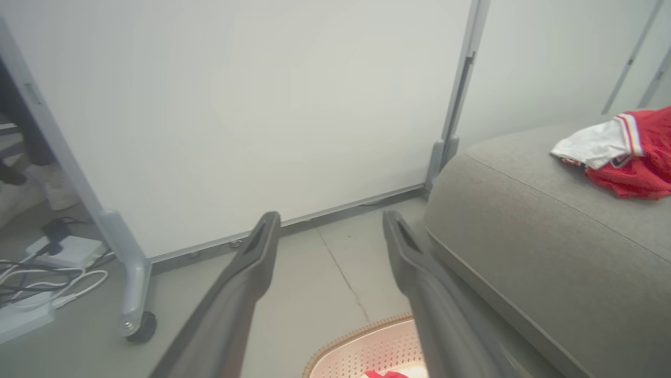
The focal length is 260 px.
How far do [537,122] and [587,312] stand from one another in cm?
92.7

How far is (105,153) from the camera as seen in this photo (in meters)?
0.484

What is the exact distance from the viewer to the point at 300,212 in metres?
0.772

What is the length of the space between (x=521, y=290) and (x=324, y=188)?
1.680 feet

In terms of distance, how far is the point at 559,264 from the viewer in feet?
1.265

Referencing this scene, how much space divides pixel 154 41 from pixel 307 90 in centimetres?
30.0

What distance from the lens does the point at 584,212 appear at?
1.204 ft

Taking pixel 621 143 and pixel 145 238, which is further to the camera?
pixel 145 238

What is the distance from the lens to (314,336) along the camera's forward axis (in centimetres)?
54.6

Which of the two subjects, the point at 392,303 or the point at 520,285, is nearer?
the point at 520,285

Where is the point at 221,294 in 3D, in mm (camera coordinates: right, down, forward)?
(-30, 30, 68)

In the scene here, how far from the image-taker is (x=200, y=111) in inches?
20.53

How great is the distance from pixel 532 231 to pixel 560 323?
0.492 feet

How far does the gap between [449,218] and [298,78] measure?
18.13 inches

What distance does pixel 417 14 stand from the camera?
61.4 centimetres

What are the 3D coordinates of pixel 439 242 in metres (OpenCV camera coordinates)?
(0.256, 0.147, 0.629)

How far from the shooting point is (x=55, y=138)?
436mm

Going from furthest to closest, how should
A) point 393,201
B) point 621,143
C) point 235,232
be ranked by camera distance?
point 393,201 → point 235,232 → point 621,143

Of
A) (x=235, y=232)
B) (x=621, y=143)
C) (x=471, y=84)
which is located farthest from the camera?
(x=471, y=84)

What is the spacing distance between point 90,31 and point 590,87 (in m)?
1.633

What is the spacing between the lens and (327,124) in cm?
66.1

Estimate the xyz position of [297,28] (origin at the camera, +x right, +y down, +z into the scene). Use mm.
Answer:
(-75, -314, 520)

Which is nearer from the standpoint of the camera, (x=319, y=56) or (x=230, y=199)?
(x=319, y=56)
